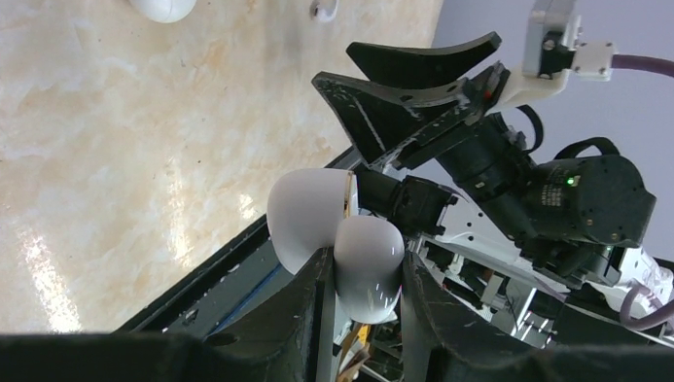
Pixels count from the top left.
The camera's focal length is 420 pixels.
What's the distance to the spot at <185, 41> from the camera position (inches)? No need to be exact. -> 10
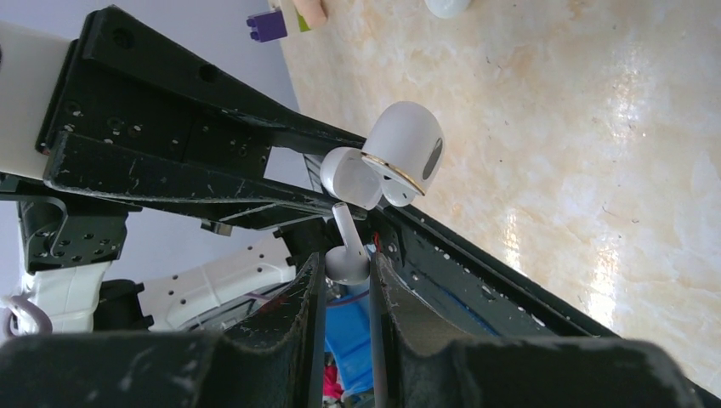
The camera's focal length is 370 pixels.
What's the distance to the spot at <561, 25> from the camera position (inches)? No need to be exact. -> 8
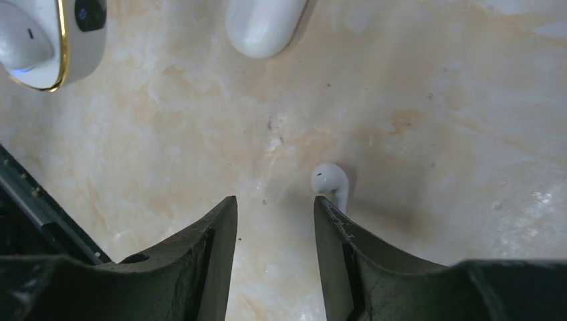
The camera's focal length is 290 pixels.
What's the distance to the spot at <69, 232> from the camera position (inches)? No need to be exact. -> 12
